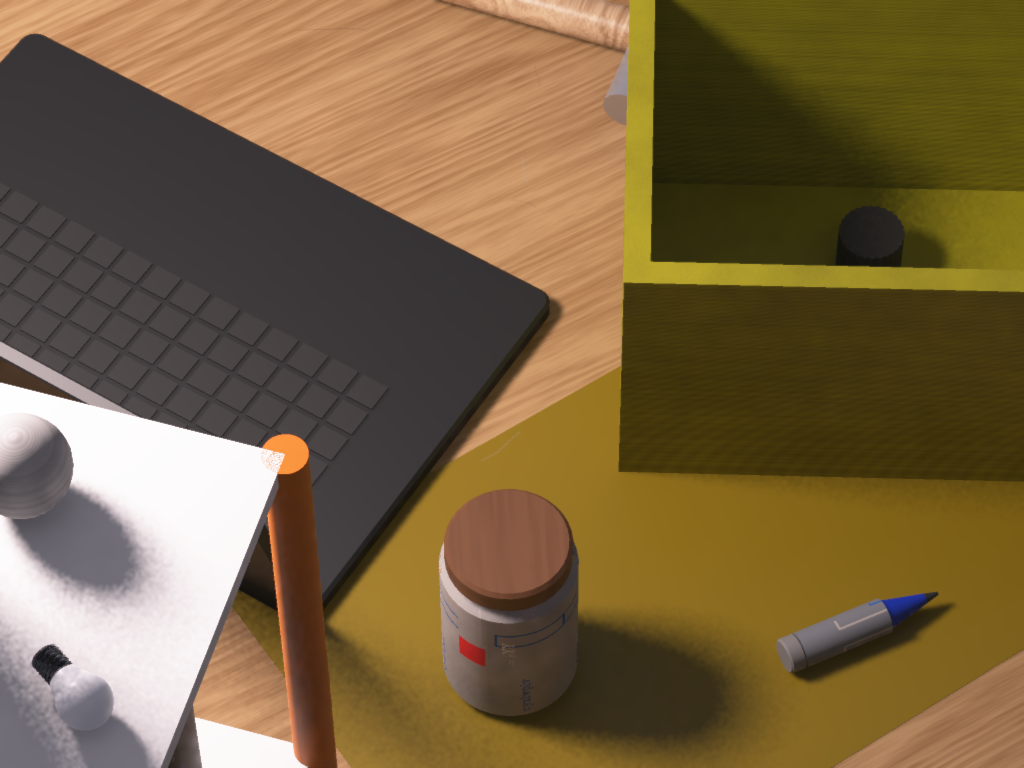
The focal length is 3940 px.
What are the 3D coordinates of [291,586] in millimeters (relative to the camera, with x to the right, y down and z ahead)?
(-88, 80, 1565)

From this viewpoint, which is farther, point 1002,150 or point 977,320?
point 1002,150

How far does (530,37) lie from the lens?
2224 mm

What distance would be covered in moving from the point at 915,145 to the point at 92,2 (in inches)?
18.85

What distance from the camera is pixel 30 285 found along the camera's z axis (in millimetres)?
2113

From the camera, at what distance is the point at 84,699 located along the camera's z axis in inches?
55.88

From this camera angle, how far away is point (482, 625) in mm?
1903

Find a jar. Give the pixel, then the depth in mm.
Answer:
[509,602], 1885 mm

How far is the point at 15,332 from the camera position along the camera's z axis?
2098 mm

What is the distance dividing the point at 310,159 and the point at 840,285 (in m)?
0.383

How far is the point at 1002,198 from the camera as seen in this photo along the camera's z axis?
215.4 cm

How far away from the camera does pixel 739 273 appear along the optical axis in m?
1.921

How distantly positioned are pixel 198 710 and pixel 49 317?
249mm

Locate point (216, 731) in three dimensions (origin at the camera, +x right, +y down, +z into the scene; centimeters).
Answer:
(-12.7, 15.0, 169.9)

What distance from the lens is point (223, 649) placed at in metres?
2.002

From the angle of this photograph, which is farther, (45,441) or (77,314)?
(77,314)

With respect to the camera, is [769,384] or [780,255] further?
[780,255]

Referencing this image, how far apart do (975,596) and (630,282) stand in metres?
0.258

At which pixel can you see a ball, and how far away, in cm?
(32, 465), 145.7 cm
